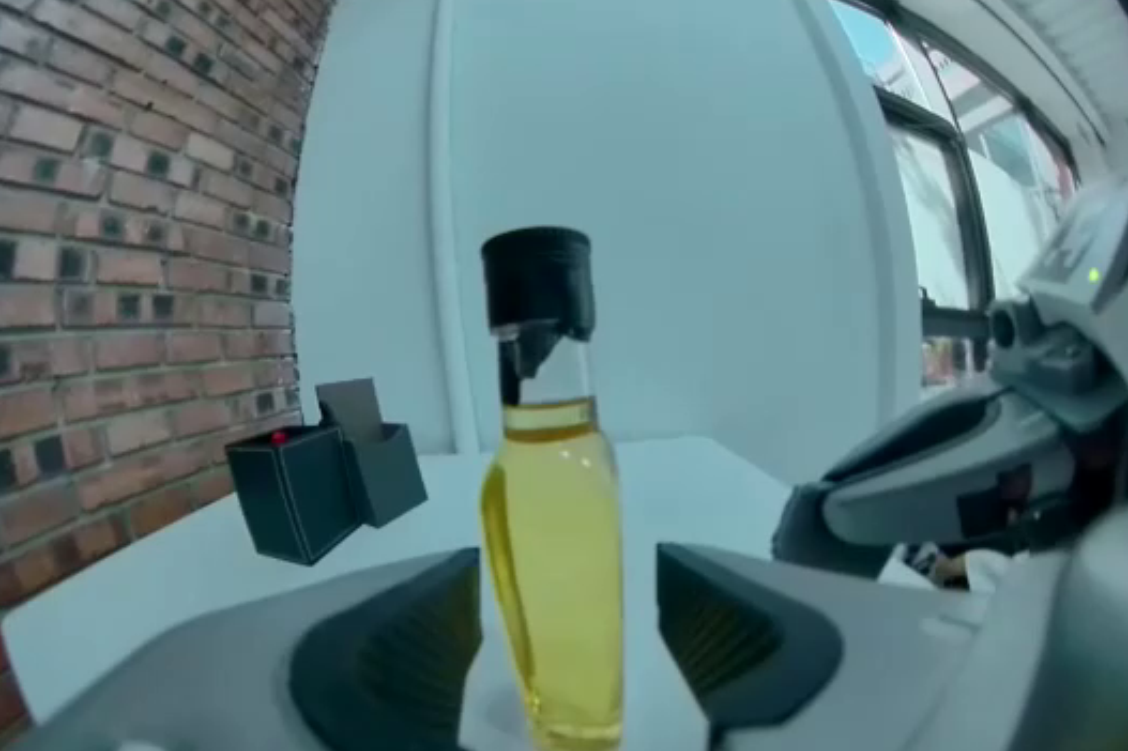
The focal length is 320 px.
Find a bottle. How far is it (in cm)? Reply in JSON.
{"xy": [551, 533], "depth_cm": 8.1}
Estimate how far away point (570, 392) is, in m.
0.086
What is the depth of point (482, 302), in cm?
55.6
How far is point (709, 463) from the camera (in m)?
0.421
